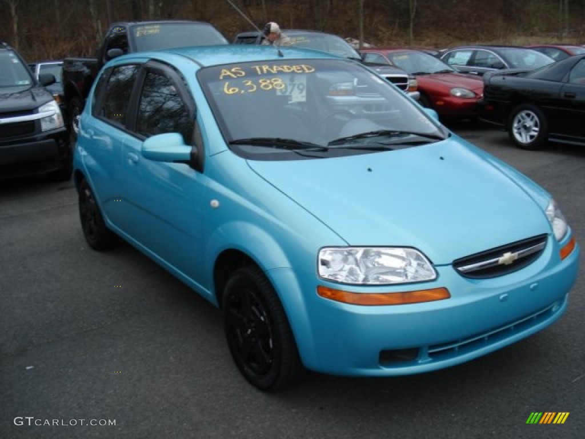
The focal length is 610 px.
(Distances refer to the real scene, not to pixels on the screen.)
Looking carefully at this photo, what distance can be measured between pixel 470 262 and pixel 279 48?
2305mm

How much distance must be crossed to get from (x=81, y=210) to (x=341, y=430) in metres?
3.64

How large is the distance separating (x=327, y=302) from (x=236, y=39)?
9395 millimetres

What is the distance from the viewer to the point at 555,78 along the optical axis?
8695mm

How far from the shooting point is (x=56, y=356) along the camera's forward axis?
3.58 meters

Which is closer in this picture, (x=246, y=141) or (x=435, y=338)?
(x=435, y=338)

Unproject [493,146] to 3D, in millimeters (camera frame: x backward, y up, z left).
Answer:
(-9617, 1153, -3153)

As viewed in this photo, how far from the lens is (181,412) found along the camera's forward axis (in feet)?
9.77

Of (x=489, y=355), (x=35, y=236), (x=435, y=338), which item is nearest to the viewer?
(x=435, y=338)

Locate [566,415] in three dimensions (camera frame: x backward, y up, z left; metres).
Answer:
(-2.82, -0.90, -1.26)

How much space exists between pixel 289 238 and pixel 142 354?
53.2 inches

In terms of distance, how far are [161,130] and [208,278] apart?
3.64 ft

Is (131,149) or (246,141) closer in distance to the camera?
(246,141)

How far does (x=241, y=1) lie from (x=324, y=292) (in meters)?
43.5

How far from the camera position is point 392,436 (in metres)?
2.74

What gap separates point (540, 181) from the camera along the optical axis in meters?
7.25

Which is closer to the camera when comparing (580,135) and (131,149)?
(131,149)

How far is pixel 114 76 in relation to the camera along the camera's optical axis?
4.92 meters

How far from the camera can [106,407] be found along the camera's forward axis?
9.99 ft

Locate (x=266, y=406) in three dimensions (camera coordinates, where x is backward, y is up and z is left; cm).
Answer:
(-301, -92, 13)

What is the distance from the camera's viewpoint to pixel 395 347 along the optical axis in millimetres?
2609

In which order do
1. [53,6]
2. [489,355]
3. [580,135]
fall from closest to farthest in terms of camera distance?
[489,355] → [580,135] → [53,6]

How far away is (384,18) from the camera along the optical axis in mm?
41719
